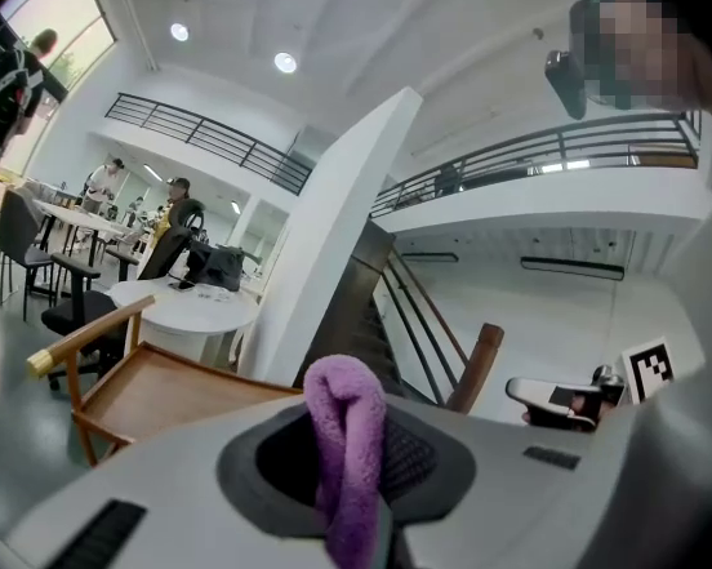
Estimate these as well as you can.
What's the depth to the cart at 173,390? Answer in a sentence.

Seen from the camera, the cart at 173,390 lies at a depth of 265 mm.

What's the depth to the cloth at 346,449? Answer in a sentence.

Seen from the camera, the cloth at 346,449 lies at a depth of 73 mm.

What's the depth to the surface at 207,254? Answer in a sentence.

Seen from the camera, the surface at 207,254 lies at a depth of 840 mm.

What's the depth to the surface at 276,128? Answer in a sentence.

Seen from the camera, the surface at 276,128 lies at a depth of 3511 mm.

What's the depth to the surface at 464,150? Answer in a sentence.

Seen from the camera, the surface at 464,150 lies at a depth of 3430 mm.

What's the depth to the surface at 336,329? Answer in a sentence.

Seen from the camera, the surface at 336,329 lies at a depth of 611 mm.

